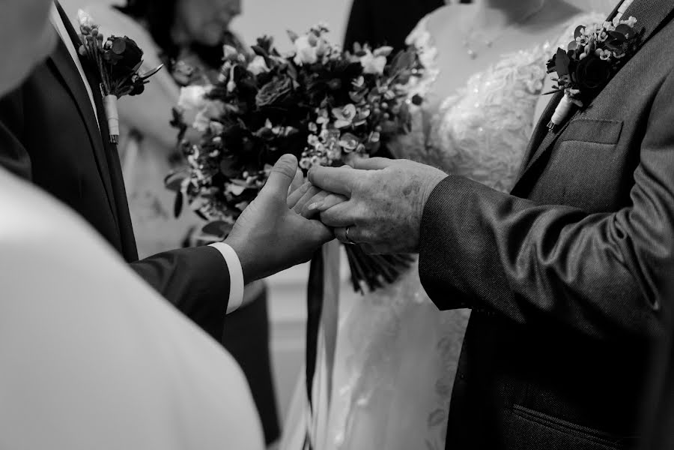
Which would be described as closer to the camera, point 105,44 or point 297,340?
point 105,44

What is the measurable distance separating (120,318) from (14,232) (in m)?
0.12

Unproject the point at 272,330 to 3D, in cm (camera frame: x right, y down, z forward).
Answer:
(-34, 55, 377)

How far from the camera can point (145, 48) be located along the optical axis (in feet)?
7.91

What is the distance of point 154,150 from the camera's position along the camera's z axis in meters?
2.50

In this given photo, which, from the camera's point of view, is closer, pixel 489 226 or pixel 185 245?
pixel 489 226

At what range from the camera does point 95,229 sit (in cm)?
124

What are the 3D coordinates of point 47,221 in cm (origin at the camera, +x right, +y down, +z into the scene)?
(-26, 0, 64)

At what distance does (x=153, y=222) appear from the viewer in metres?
2.47

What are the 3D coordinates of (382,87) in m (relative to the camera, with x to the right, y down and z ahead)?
(0.11, -0.32, 1.68)

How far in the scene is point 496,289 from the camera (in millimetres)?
1190

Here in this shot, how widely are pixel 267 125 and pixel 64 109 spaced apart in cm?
52

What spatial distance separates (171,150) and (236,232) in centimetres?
115

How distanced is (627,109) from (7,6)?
91 cm

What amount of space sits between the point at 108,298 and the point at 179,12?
2267 millimetres

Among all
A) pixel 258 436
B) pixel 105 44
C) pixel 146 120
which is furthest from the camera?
pixel 146 120

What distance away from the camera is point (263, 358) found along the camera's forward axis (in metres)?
2.89

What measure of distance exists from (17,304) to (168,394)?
0.16 meters

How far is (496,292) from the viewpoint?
47.0 inches

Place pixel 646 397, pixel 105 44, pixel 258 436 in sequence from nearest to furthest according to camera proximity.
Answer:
pixel 646 397, pixel 258 436, pixel 105 44

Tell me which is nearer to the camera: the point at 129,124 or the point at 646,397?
the point at 646,397

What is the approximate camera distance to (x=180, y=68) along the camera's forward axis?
189 cm

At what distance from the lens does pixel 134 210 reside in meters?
2.43
